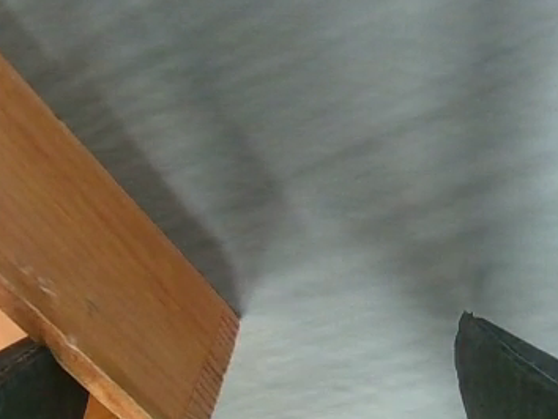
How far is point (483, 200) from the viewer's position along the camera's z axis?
0.139 meters

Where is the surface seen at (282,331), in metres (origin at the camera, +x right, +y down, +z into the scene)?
(0.001, 0.033, 0.166)

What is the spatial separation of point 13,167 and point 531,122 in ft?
0.342

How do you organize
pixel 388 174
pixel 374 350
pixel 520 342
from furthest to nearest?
pixel 374 350
pixel 388 174
pixel 520 342

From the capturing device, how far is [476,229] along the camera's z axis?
0.143m

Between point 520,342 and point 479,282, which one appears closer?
point 520,342

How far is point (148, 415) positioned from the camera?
12.0 cm

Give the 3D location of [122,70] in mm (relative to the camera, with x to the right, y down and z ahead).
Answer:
(-34, -30, 139)

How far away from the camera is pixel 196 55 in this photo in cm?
13.4

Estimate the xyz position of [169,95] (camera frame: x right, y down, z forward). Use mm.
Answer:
(-24, -25, 139)

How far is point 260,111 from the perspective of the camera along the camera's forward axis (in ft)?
0.452

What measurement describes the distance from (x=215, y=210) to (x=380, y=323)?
5.2 cm

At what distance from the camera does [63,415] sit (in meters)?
0.126

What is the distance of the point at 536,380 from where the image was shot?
0.334ft

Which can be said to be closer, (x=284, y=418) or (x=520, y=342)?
(x=520, y=342)

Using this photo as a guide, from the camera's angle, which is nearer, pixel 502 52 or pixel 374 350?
pixel 502 52

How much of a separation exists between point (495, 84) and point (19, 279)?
3.91 inches

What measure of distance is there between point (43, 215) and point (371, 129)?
0.070m

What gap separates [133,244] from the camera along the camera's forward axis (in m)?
0.139

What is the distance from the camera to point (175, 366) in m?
0.133

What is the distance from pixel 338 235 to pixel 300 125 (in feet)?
0.094

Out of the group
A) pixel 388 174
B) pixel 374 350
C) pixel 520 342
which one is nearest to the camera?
pixel 520 342

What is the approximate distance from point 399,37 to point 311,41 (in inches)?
0.70
